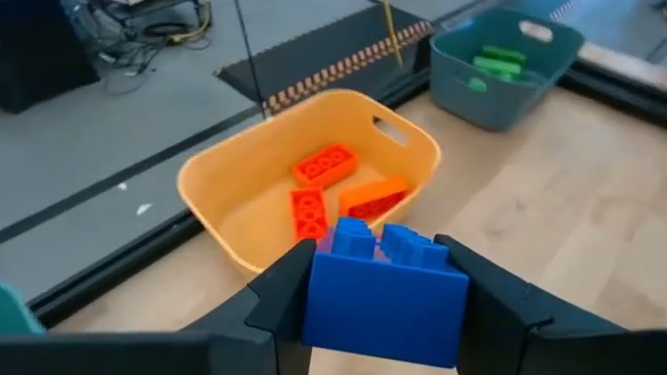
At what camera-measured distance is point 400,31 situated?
2411 millimetres

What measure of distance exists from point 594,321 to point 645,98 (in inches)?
23.54

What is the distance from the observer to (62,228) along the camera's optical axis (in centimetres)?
135.2

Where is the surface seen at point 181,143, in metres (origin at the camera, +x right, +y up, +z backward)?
(-0.683, 0.197, -1.669)

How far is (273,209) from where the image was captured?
0.37m

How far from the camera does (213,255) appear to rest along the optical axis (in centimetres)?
33.7

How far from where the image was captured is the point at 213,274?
32.3 cm

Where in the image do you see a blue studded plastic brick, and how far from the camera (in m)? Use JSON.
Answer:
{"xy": [384, 290], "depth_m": 0.077}

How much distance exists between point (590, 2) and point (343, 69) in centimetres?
207.5

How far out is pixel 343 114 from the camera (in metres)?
0.39

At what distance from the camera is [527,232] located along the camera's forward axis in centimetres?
35.9

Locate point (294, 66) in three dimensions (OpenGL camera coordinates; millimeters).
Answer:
(-224, 694, -2119)

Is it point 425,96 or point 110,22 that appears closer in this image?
point 425,96

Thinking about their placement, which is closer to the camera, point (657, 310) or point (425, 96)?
point (657, 310)

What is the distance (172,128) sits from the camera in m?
1.75

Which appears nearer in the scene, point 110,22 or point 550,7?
point 110,22

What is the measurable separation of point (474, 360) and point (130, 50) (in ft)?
8.61

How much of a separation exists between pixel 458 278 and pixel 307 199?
28.0 centimetres
